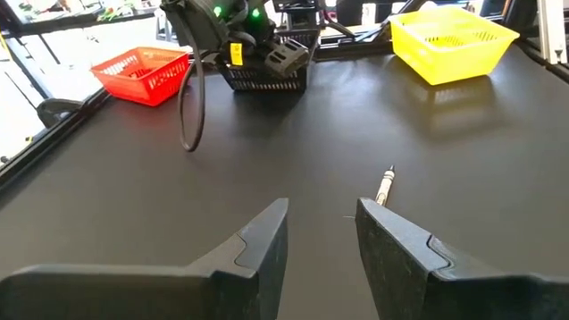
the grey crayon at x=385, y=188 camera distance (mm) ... 274
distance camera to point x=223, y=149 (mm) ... 363
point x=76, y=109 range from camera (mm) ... 480
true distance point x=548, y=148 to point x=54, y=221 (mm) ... 519
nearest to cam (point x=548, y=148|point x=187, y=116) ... point x=548, y=148
